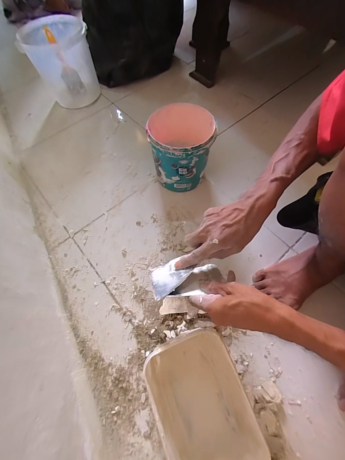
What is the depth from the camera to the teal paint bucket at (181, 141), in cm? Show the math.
Edge pixels: (181, 102), (181, 192)
Physical size across the view ≈ 23.2 cm
Size in the image = 192 - 102 = 90 px
Focal length ≈ 200 px
Distance = focal length * physical size / size in the image = 200 * 23.2 / 90 = 51.6 cm
